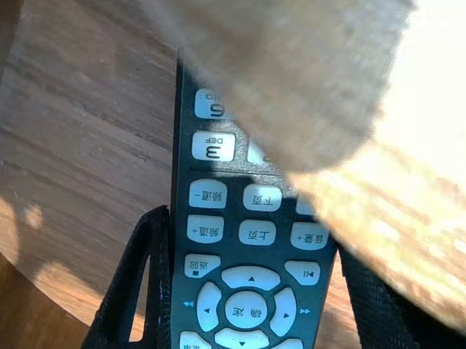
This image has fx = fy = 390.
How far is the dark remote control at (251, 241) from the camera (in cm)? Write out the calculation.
True size ≈ 4.3 cm
Endpoints: (173, 241), (333, 243)
Size in pixels = √((333 − 173)² + (243 − 241)²) = 160 px
Distance = focal length × true size / size in pixels = 390 × 4.3 / 160 = 10.5 cm
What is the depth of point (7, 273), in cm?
19.1
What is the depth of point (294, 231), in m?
0.103
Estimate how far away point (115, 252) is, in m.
0.179
